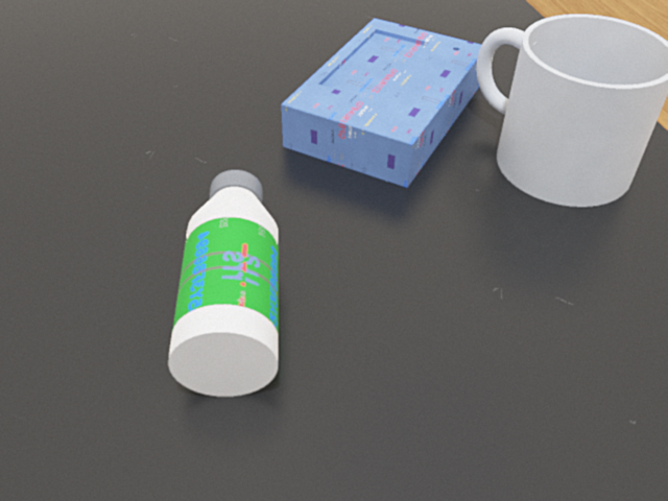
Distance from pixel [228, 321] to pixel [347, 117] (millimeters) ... 190
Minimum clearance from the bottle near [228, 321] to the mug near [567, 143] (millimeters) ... 162
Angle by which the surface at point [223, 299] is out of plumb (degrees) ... 87
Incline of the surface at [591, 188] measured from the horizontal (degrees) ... 90
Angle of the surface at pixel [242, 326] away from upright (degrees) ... 65
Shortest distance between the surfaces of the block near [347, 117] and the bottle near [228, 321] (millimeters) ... 72
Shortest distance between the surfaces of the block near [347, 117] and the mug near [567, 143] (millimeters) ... 8
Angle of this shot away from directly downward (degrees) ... 46
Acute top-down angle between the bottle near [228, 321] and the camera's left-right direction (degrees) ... 87
